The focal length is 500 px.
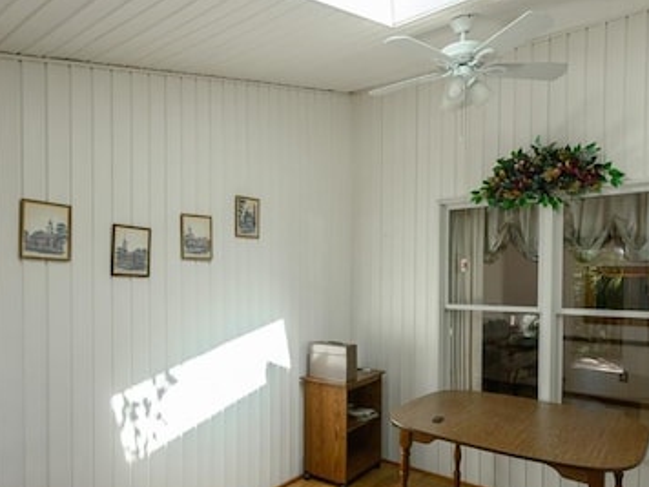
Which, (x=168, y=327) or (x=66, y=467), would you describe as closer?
(x=66, y=467)

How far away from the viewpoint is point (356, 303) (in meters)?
4.18

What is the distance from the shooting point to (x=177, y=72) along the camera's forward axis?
9.83ft

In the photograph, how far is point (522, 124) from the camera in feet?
11.0

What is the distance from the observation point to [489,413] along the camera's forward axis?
281cm

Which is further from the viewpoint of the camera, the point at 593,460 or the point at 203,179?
the point at 203,179

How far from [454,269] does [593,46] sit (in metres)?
1.61

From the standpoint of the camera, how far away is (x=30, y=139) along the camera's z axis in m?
2.36

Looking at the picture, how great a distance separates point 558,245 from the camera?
327 cm

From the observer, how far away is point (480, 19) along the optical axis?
274 centimetres

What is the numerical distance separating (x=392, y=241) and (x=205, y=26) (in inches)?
84.3

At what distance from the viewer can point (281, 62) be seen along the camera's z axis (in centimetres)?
314

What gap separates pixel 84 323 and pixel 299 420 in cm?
182

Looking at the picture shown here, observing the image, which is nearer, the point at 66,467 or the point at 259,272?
the point at 66,467

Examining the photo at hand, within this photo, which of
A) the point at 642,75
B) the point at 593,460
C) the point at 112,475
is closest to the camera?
the point at 593,460

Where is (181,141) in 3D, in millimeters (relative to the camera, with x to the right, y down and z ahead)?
(-844, -586, 3010)

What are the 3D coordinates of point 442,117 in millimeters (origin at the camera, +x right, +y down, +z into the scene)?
(840, -887, 3751)

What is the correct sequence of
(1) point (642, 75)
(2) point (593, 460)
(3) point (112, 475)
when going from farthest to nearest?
(1) point (642, 75) → (3) point (112, 475) → (2) point (593, 460)

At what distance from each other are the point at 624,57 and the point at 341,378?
2612 millimetres

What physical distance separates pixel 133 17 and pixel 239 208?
1.35m

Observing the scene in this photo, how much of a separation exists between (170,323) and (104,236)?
0.62m

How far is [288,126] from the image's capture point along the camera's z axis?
3.73 m

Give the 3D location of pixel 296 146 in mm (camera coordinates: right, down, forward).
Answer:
(-213, -692, 3777)
